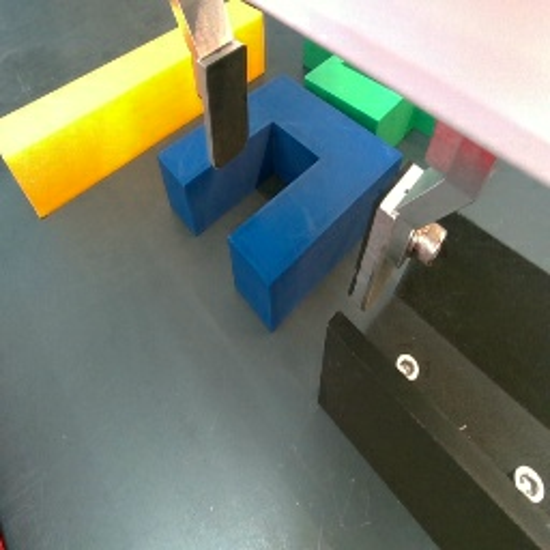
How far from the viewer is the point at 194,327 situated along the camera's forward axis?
0.17 meters

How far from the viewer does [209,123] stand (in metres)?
0.17

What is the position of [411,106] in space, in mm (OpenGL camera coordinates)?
(98, 88, -230)

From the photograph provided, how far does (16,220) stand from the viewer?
0.22 metres

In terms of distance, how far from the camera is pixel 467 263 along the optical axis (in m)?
0.15

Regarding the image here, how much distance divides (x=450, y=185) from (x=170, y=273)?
0.475 feet

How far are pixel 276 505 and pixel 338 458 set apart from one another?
29 mm

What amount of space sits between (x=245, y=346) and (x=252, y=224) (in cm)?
4.5

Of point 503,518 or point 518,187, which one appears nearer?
point 503,518

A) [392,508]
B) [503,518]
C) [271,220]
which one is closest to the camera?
[503,518]

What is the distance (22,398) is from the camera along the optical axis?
0.16 m

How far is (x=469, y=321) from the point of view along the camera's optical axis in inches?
5.88

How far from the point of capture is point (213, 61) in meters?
0.15

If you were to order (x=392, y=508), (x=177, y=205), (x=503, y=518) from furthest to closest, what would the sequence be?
(x=177, y=205) > (x=392, y=508) > (x=503, y=518)

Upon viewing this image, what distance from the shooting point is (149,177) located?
0.23 m

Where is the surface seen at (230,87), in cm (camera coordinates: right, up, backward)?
(-1.8, 6.9, -16.3)

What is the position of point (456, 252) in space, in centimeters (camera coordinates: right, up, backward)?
(8.5, 0.8, -15.2)

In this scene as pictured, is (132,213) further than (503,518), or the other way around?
(132,213)

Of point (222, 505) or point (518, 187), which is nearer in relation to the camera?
point (222, 505)

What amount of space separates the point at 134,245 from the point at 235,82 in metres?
0.10

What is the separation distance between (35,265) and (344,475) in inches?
7.64

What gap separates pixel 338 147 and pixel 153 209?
4.70 inches

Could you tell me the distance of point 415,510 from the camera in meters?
0.12
